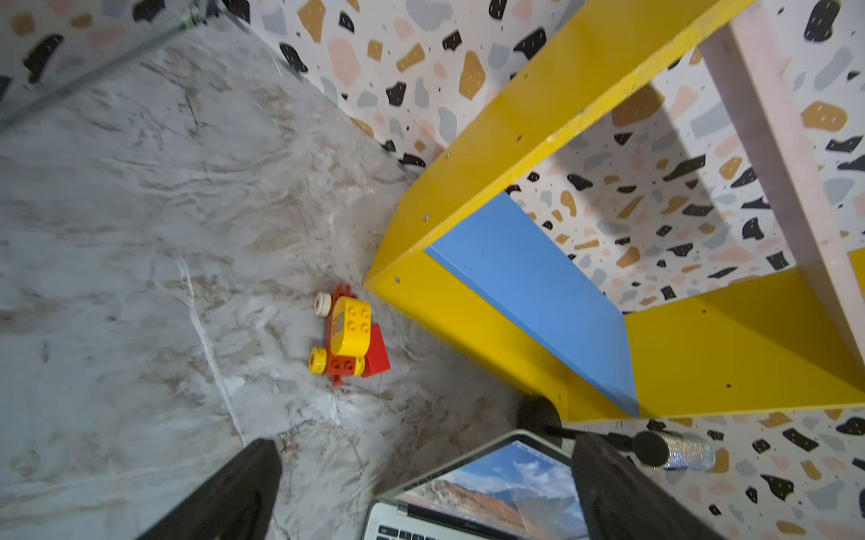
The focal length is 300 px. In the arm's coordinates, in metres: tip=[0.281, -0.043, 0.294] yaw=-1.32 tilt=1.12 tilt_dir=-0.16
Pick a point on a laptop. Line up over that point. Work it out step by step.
Laptop: pixel (503, 493)
Where the gripper would land: (240, 458)
Offset right in the image ≈ 0.234 m
Offset up in the image ≈ -0.032 m
Image right, in the arm's axes = (cos(yaw), sin(yaw)) = (cos(-1.32), sin(-1.32)) = (0.248, -0.969)
Image up, in the arm's axes = (-sin(yaw), cos(yaw)) = (0.969, 0.248)
Move = offset right · image right + offset up · image up = 0.234 · (0.248, -0.969) + (-0.032) · (0.969, 0.248) = (0.027, -0.235) m
Target = tip + move = (0.281, -0.043) + (0.027, -0.235) = (0.308, -0.278) m
Distance to move = √(0.027² + (-0.235)²) = 0.237 m
Lined up to begin with (within 0.02 m)? 0.237 ≥ 0.02, so no
